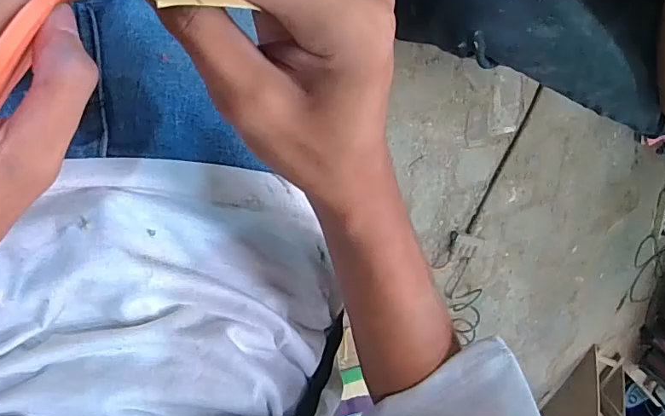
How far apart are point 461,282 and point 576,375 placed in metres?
1.236

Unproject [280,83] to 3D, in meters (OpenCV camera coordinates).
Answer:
(-0.014, -0.036, 0.149)

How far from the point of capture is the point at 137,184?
26.6 cm

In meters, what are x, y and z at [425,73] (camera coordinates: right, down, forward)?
(0.200, -0.266, 1.032)

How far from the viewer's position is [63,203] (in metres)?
0.239

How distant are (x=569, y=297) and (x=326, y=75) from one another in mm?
1855

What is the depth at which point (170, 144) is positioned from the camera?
27.8cm

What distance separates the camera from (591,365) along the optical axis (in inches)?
80.69

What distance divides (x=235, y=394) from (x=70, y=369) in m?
0.094

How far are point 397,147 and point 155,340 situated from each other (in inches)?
34.83

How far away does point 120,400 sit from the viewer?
0.247 m

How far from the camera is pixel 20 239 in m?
0.228

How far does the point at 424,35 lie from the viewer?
0.513m

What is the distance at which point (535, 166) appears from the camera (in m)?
1.316

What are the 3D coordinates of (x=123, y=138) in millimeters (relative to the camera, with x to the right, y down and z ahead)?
(-109, -38, 262)

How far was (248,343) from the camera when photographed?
0.302m
